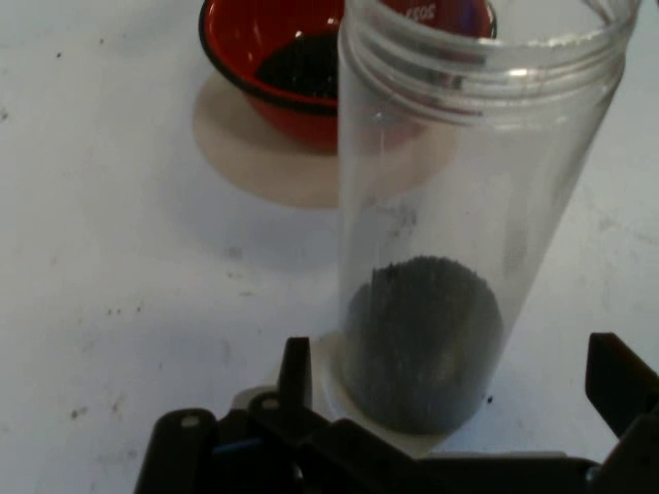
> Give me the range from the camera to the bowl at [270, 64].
37.5 cm.
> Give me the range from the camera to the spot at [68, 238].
31.9 cm.
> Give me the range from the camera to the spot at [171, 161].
35.2 cm.
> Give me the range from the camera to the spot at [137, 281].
30.1 cm.
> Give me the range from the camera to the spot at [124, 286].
30.0 cm.
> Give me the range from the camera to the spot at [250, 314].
28.8 cm.
